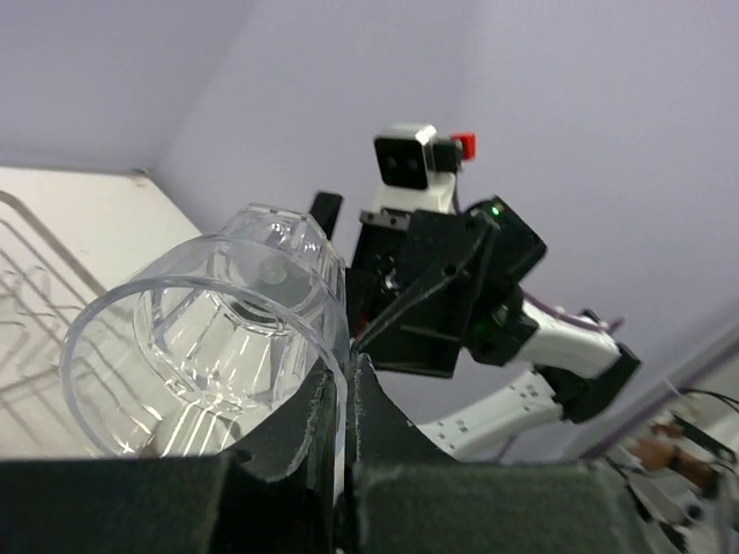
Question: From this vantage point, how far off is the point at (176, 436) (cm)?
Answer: 17.3 cm

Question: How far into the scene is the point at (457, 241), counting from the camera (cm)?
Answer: 27.2 cm

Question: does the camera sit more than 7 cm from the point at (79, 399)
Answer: yes

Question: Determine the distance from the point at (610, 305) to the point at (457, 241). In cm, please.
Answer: 61.4 cm

